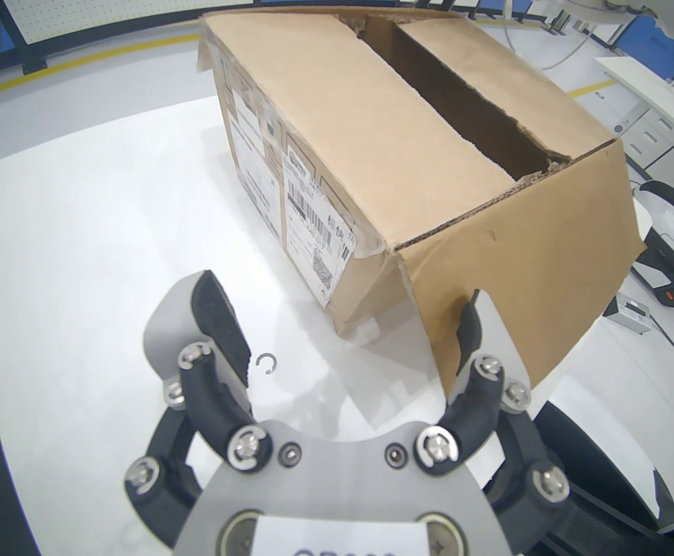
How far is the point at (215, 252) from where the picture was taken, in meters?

0.267

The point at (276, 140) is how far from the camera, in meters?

0.159

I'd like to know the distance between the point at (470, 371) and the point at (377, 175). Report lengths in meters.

0.099

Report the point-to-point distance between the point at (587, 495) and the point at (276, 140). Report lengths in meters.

0.843

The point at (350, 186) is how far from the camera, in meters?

0.122

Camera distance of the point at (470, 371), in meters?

0.083

